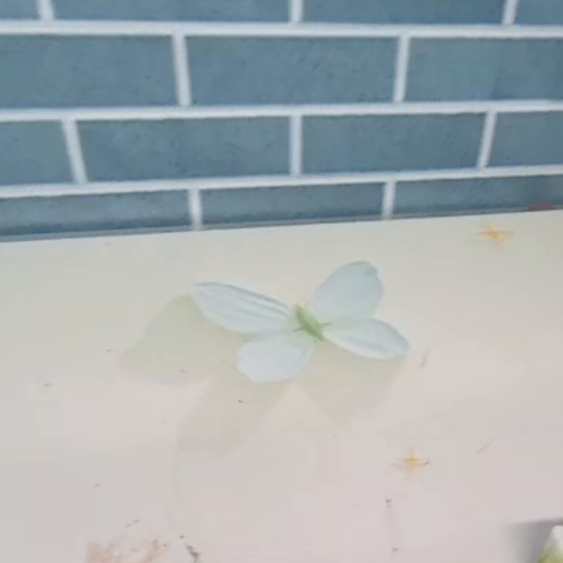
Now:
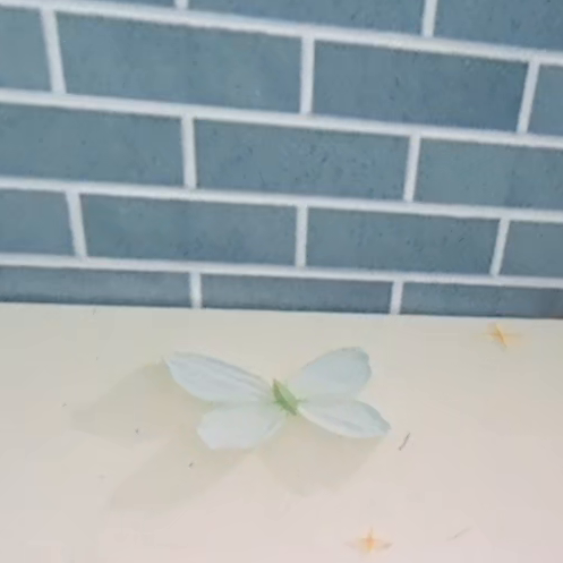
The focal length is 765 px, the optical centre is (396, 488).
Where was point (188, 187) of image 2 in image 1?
[183, 105]
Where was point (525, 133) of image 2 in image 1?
[510, 24]
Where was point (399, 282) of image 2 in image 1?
[390, 182]
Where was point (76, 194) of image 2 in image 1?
[72, 121]
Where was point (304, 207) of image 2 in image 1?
[297, 116]
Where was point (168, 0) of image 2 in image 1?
out of view
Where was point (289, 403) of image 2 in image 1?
[314, 329]
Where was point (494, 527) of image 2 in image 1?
[514, 433]
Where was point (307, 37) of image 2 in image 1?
out of view
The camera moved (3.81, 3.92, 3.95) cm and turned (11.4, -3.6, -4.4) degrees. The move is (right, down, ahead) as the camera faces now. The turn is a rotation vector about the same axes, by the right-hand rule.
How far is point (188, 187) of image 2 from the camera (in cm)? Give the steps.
Same point in image 1: (183, 105)
Lens distortion: small, but non-square pixels can throw off triangulation
Depth by eye ≈ 43.1 cm
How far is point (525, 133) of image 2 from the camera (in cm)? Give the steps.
Same point in image 1: (510, 24)
Lens distortion: small, but non-square pixels can throw off triangulation
Depth by eye ≈ 44.5 cm
